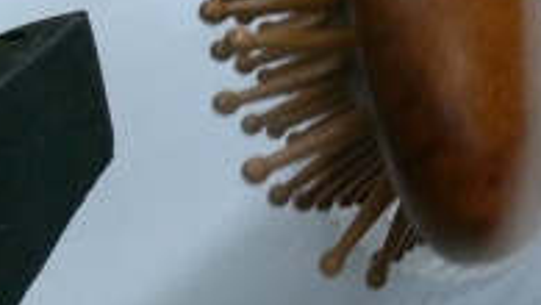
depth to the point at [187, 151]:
24.2 centimetres
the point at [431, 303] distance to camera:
22.6 centimetres
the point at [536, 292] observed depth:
23.1 centimetres
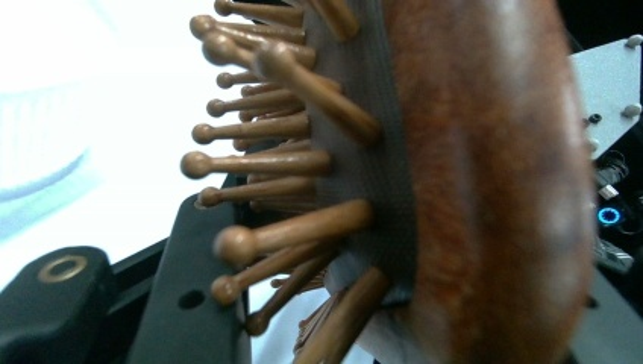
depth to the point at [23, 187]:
20.5 centimetres
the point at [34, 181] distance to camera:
20.8 centimetres
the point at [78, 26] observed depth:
31.4 centimetres
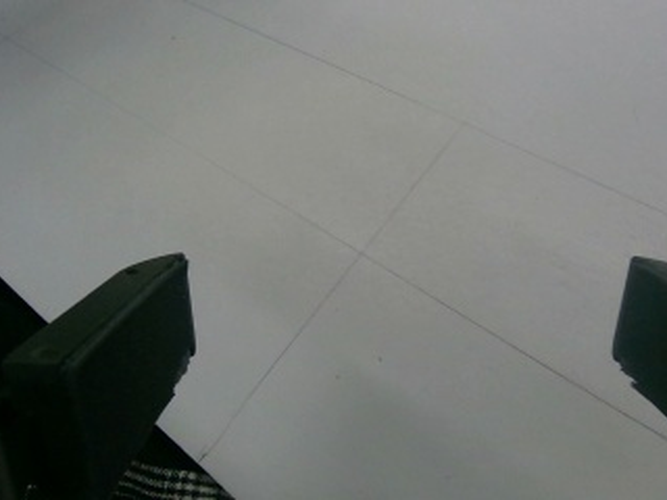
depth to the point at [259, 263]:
21.7 centimetres
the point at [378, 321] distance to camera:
19.5 centimetres
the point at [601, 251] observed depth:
19.4 centimetres
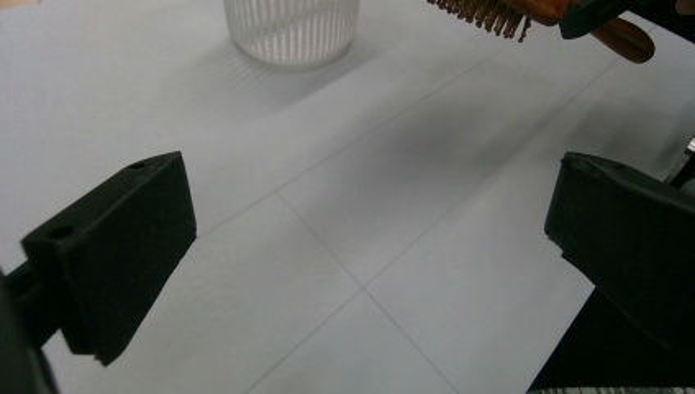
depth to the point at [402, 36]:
38.0 centimetres
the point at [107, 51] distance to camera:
30.5 centimetres
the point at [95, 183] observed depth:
23.8 centimetres
